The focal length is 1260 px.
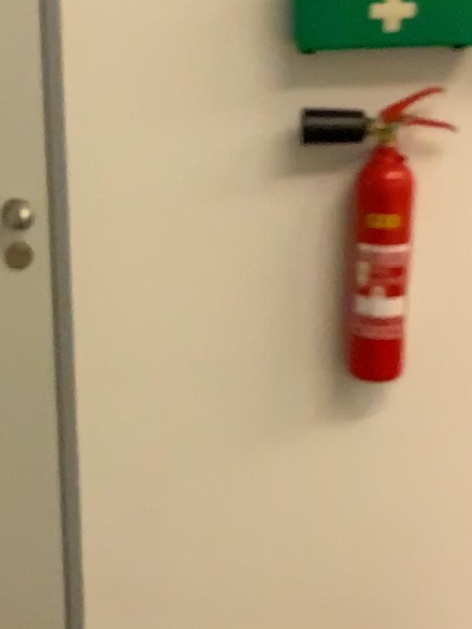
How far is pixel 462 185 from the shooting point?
234 centimetres

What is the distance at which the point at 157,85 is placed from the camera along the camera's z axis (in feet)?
7.45

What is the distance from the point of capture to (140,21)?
2233mm

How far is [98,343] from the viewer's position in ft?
7.98

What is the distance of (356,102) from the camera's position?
2282 millimetres

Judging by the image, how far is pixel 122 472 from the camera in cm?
253

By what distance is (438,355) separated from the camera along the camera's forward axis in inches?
96.1

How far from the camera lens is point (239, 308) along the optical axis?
241 centimetres

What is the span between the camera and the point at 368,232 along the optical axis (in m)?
2.24
